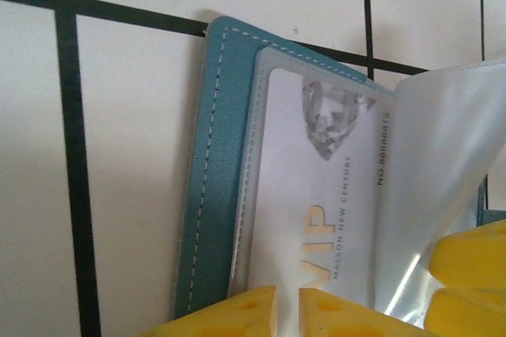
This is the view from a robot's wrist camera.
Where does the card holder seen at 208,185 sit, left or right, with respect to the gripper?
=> From the hand's current position, the card holder seen at 208,185 is to the left.
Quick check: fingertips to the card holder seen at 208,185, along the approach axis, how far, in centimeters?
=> Only counting the approach direction, the card holder seen at 208,185 is forward of the fingertip plane by 0.8 centimeters.
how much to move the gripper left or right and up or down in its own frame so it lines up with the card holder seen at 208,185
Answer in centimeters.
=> The alignment correction needed for the card holder seen at 208,185 in the end effector's frame is 2.0 centimeters left and 3.2 centimeters up.
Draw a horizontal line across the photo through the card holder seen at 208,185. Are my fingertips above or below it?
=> The fingertips appear below the card holder seen at 208,185 in the photo.
